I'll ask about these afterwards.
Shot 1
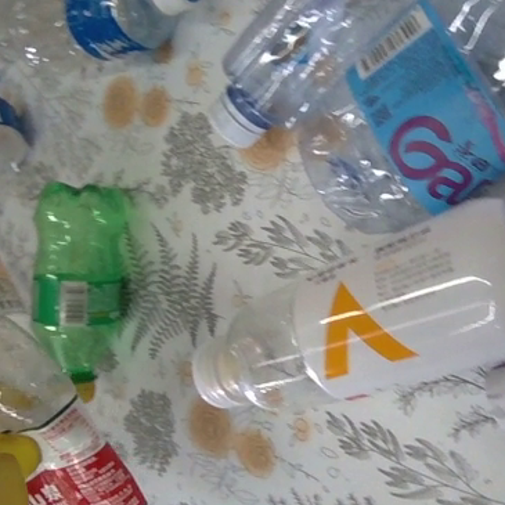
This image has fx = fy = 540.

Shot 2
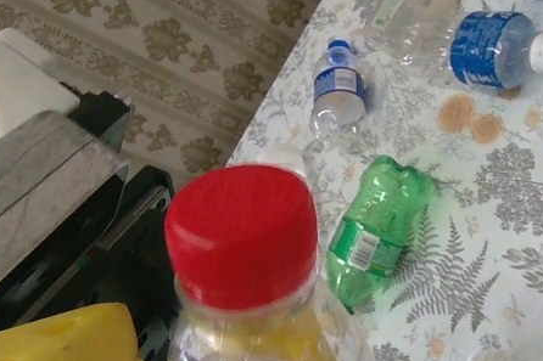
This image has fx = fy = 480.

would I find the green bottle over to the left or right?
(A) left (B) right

B

